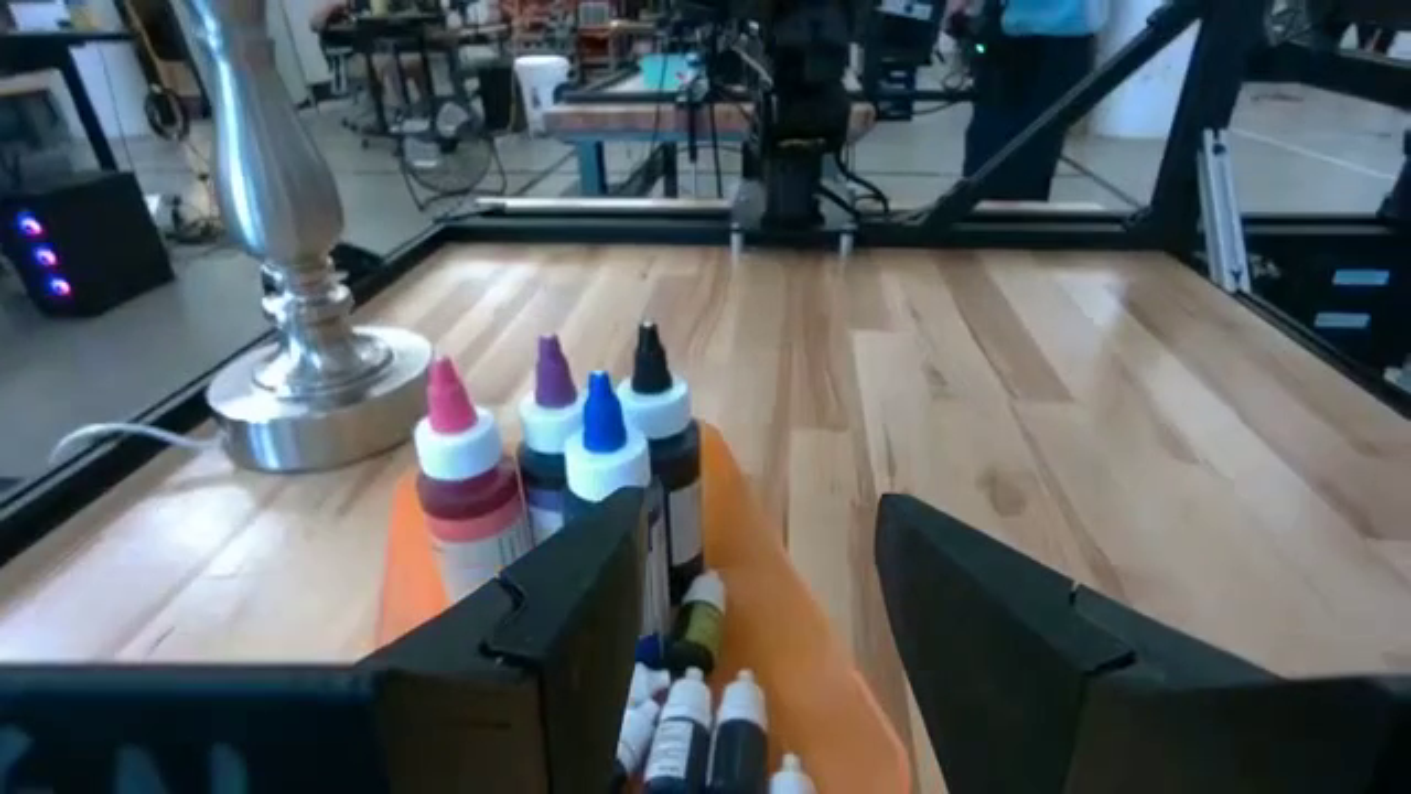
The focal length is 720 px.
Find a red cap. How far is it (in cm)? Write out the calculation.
Position in the image: (448, 398)
Opposite edges: (451, 360), (451, 433)
Apparent size = 433 - 360 = 73 px
Real size ≈ 2.5 cm
Depth = focal length * real size / apparent size = 720 * 2.5 / 73 = 24.7 cm
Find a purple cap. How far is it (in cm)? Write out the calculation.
Position in the image: (556, 393)
Opposite edges: (556, 338), (556, 406)
Apparent size = 406 - 338 = 68 px
Real size ≈ 2.5 cm
Depth = focal length * real size / apparent size = 720 * 2.5 / 68 = 26.5 cm
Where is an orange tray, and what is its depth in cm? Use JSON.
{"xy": [830, 726], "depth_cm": 24.4}
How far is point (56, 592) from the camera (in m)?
0.319
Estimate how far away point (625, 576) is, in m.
0.084
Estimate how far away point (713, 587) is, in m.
0.290
